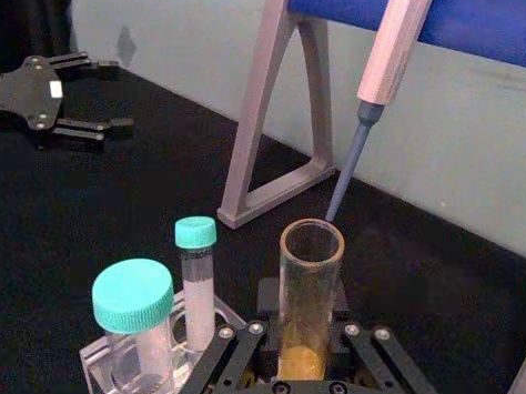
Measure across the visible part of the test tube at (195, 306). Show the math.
Real size ≈ 7.5 cm
Endpoints: (195, 216), (195, 355)
Apparent size = 355 − 216 = 139 px
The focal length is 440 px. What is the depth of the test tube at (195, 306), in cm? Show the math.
Distance = focal length × real size / apparent size = 440 × 7.5 / 139 = 23.7 cm
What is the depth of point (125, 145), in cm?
56.7
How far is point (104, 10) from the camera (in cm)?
80.9
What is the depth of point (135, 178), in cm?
50.1
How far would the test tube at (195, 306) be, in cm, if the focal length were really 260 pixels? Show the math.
Distance = focal length × real size / apparent size = 260 × 7.5 / 139 = 14.0 cm
